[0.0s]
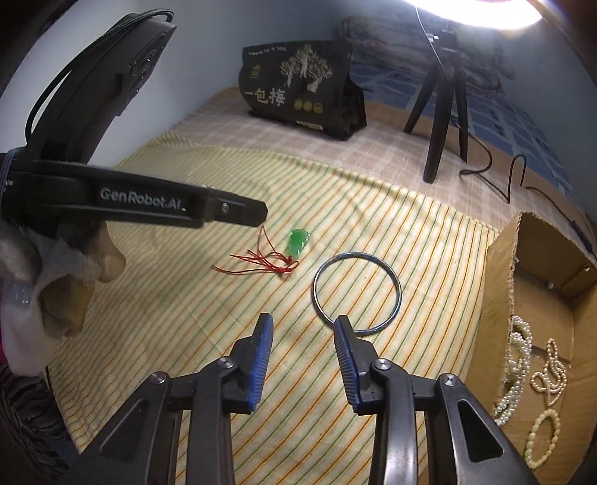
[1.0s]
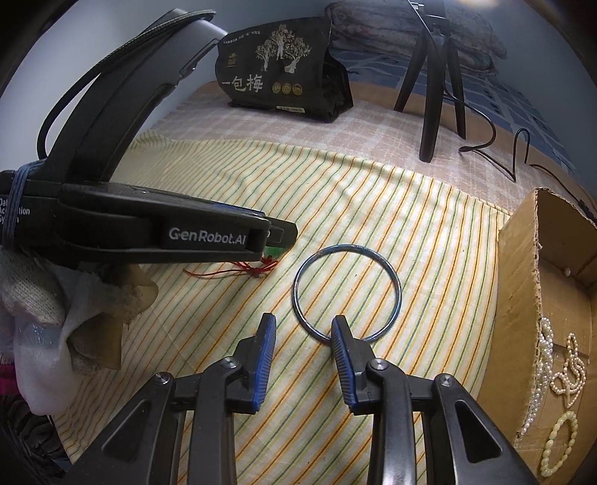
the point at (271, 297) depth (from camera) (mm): 148
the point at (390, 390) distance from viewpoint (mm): 61
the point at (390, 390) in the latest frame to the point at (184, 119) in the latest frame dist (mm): 500
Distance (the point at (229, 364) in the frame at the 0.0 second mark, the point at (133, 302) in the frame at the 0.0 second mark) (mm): 187
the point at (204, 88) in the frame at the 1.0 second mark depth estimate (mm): 427
